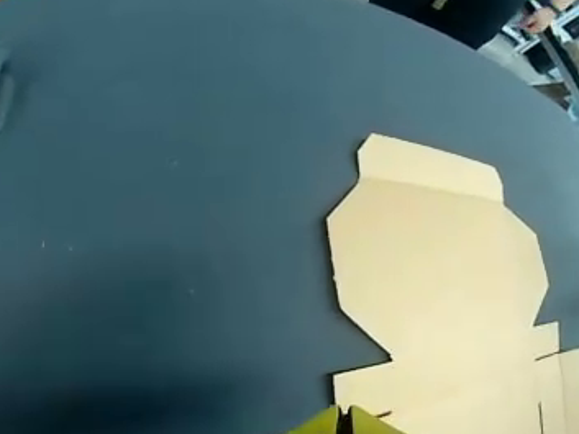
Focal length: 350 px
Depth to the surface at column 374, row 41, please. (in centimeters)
It's about 36.3 cm away.

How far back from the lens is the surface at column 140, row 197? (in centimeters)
20.9 cm, roughly.

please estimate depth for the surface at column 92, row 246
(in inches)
Its depth is about 7.4 in.

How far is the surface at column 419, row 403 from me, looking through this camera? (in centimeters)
The depth is 21.1 cm.

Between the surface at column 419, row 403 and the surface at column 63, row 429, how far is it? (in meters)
Close to 0.243 m.

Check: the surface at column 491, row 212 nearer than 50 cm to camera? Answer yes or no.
yes

